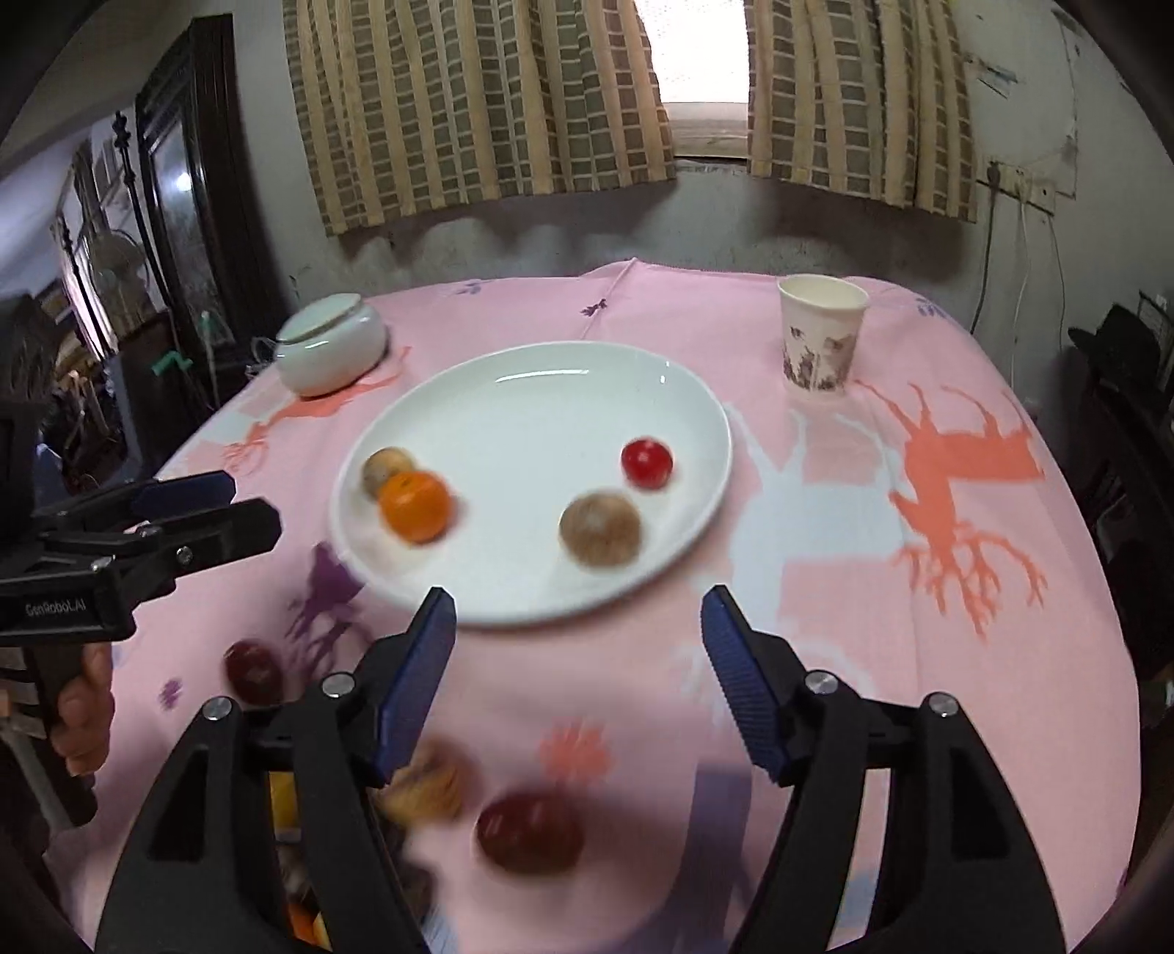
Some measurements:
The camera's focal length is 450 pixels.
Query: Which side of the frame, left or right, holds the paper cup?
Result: Right.
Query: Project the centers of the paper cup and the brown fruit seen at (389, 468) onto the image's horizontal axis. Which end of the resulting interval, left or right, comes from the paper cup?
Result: Right.
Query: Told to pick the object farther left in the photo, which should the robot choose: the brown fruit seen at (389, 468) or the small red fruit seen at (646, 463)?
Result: The brown fruit.
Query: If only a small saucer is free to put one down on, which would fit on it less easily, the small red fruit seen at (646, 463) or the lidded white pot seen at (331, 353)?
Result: The lidded white pot.
